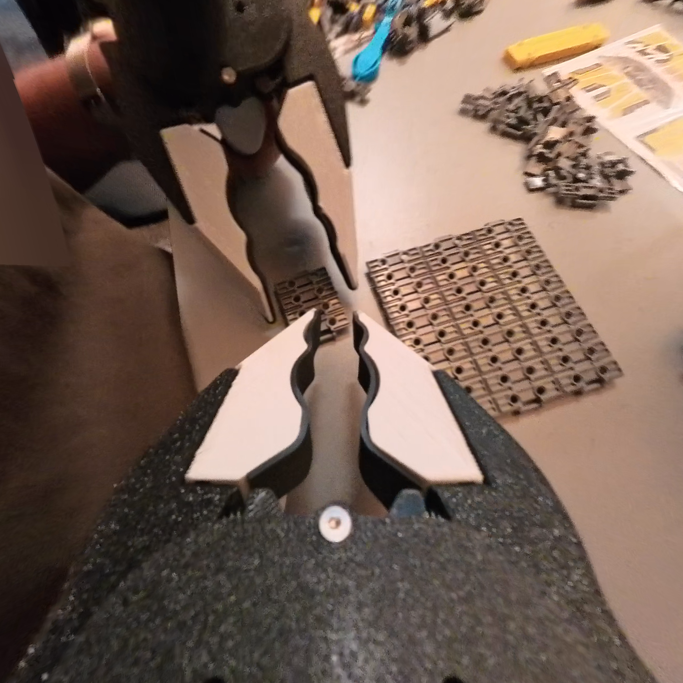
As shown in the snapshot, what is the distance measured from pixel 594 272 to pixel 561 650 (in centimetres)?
22.6

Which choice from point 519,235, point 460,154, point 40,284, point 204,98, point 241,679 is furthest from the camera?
point 460,154

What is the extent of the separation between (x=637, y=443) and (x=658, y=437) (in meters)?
0.013

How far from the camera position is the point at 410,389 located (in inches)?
3.44

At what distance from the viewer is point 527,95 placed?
232 millimetres

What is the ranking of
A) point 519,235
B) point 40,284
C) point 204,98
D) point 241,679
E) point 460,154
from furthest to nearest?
point 460,154 → point 519,235 → point 40,284 → point 204,98 → point 241,679

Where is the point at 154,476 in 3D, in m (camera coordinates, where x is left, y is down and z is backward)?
(0.042, 0.030, -0.064)

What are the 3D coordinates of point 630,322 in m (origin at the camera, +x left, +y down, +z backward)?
(-0.181, -0.012, -0.180)

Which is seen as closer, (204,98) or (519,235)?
(204,98)

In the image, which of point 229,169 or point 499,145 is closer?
point 229,169

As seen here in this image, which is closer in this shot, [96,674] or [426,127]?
[96,674]

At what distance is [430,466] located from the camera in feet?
0.216

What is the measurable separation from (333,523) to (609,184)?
11.79 inches

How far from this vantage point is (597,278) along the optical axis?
19.1 centimetres

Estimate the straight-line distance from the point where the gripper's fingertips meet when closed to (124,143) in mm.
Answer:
257

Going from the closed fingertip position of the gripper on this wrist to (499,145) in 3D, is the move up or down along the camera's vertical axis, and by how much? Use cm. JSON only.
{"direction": "up", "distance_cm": 14.5}

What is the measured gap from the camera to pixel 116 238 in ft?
0.674

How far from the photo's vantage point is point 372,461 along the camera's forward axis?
74 mm

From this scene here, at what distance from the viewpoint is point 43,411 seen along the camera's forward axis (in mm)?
138

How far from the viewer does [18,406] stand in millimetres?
132

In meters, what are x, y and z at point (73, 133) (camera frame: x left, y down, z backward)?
(0.209, -0.162, -0.223)

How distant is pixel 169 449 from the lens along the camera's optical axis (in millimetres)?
69

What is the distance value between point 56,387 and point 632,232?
14.44 inches

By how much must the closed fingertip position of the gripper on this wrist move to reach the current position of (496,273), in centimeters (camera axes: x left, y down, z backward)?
(-10.2, -3.0, -3.5)

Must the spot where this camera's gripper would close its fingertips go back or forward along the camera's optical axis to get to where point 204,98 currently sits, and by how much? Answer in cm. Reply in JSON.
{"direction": "back", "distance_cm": 2.2}

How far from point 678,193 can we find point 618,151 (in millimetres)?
53
